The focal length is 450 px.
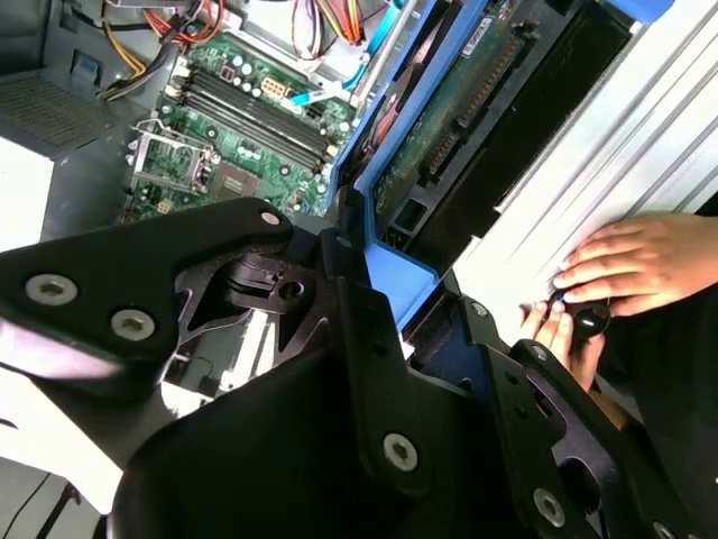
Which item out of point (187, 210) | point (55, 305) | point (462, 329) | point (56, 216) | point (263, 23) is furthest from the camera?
point (263, 23)

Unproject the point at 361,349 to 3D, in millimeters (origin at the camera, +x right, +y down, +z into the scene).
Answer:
(1, 15, 81)

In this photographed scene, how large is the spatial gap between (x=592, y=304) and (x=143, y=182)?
47.5 cm

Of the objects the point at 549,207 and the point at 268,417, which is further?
the point at 549,207

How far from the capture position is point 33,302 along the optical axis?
63 mm

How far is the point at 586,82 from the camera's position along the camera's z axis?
0.352ft

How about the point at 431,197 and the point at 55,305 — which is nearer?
the point at 55,305

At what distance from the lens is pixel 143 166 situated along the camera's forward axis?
0.406m

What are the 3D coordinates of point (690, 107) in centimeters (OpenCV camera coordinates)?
(30.9, -14.8, 40.7)

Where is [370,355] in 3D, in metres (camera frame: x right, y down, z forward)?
(0.002, 0.016, 0.081)

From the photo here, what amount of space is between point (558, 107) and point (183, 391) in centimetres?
34.9

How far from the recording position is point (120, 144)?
1.231 ft

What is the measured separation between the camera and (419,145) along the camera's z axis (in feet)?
0.452

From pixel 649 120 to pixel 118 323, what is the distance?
48.9 cm

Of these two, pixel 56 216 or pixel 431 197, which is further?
pixel 56 216

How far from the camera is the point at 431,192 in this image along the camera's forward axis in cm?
12.9

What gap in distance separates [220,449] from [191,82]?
0.391 meters

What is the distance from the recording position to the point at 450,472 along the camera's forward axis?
0.242ft

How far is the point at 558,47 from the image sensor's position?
105mm

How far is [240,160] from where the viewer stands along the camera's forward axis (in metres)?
0.422

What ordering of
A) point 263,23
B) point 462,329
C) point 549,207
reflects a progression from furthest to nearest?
point 549,207, point 263,23, point 462,329

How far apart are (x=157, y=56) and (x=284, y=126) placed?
0.386 ft

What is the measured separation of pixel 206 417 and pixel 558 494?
5.9 cm
